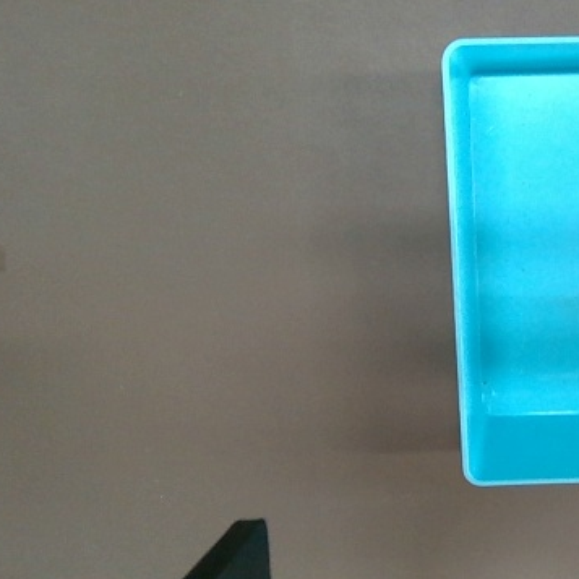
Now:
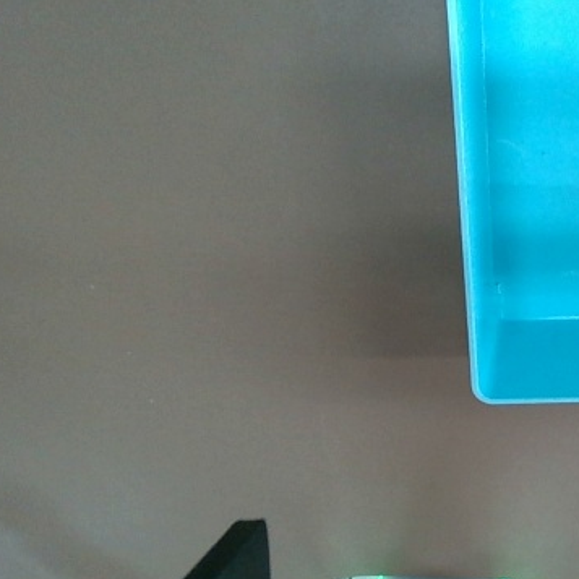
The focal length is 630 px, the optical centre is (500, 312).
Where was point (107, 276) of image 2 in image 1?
[137, 377]
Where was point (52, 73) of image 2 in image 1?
[116, 205]
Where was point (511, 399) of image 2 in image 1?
[499, 481]
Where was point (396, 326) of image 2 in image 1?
[394, 423]
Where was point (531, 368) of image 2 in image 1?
[515, 456]
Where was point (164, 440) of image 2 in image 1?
[168, 537]
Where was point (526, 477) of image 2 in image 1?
[512, 570]
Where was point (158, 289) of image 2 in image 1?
[181, 389]
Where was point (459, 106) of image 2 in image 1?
[456, 230]
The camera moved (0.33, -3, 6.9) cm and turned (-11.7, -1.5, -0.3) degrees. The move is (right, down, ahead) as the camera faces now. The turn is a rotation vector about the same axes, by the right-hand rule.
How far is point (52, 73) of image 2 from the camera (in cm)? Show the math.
Same point in image 1: (116, 205)
Lens distortion: too large to triangulate
Depth ≈ 43.1 cm
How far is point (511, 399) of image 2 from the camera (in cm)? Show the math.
Same point in image 1: (499, 481)
Lens distortion: small
With the camera's turn undone = (499, 481) rotated by (11.7, 1.5, 0.3) degrees = (515, 349)
Disparity in y = 349 - 399 = -50 px
Pixels from centre = 349 - 312 = 37 px
Depth = (focal length × move down - pixels from centre × move ahead) / disparity = (630 × (-3) - 37 × 6.9) / (-50) = (-1890 - 255.3) / (-50) = -2145.3 / (-50) = 42.9 cm
